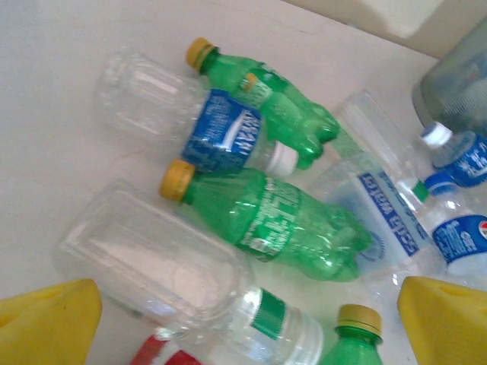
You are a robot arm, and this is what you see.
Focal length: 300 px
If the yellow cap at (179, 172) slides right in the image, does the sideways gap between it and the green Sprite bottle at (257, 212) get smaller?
yes
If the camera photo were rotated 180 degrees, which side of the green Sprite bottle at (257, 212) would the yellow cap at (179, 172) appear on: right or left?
right
